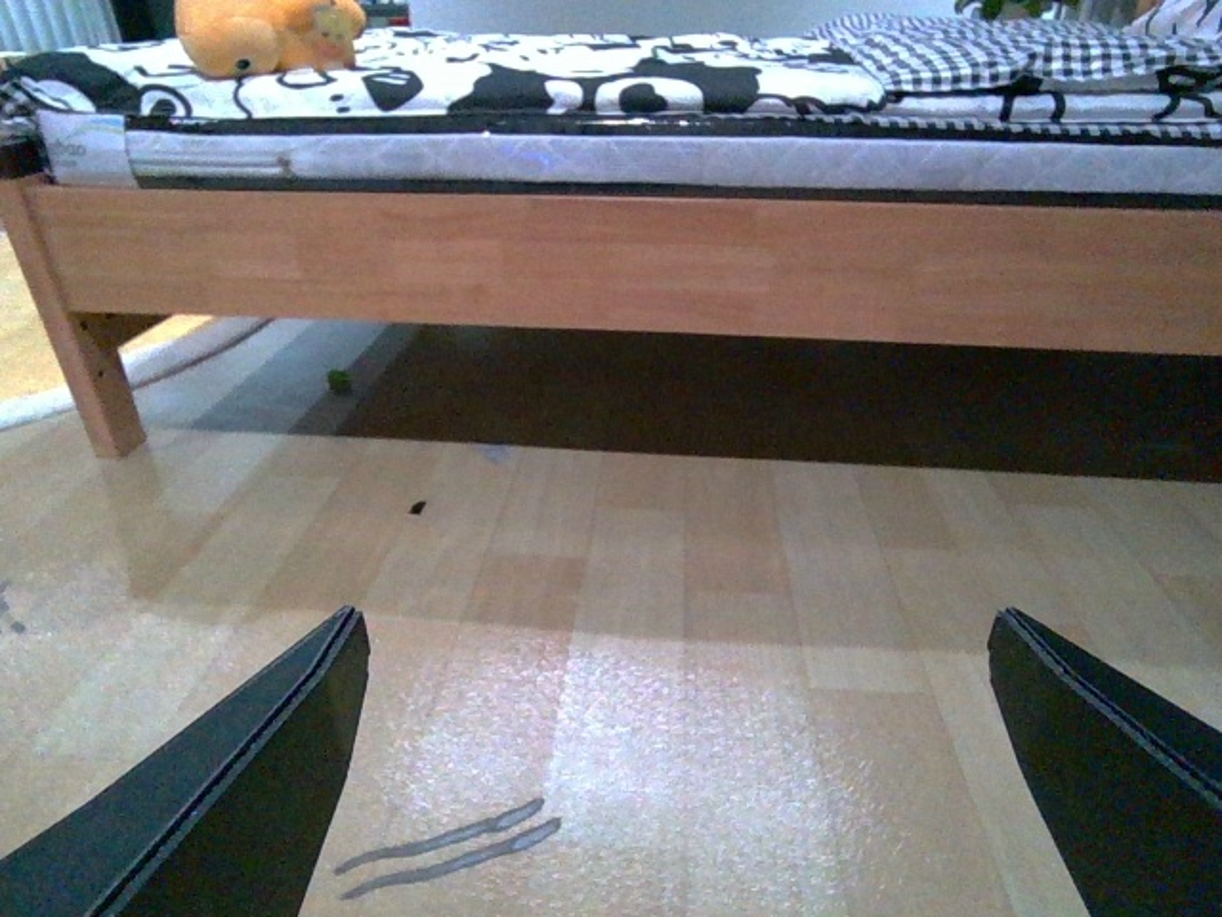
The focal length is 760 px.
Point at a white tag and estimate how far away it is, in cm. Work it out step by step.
Pixel: (86, 144)
Edge pixels: (47, 147), (127, 151)
Apparent size = √((127 − 47)² + (151 − 147)²) = 80 px
Physical size ≈ 10.6 cm
Depth = focal length × physical size ÷ apparent size = 760 × 10.6 ÷ 80 = 100.7 cm
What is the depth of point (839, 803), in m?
0.666
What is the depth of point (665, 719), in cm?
75.9
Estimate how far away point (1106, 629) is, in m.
0.858
